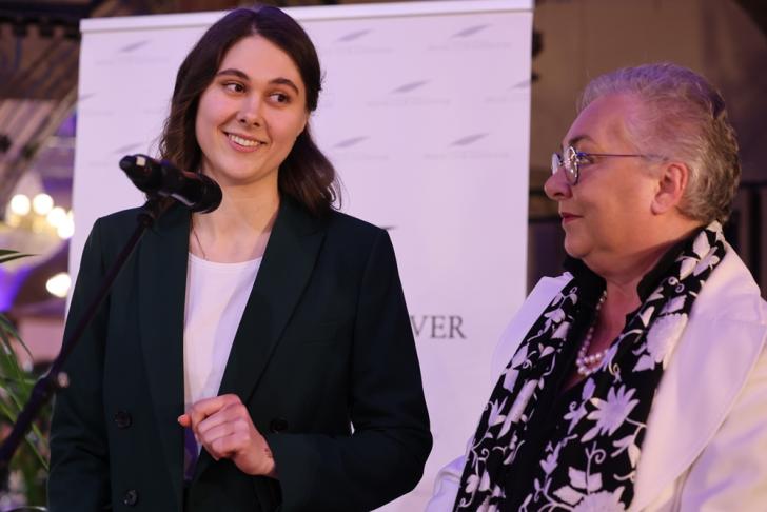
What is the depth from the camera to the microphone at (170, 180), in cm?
263.4
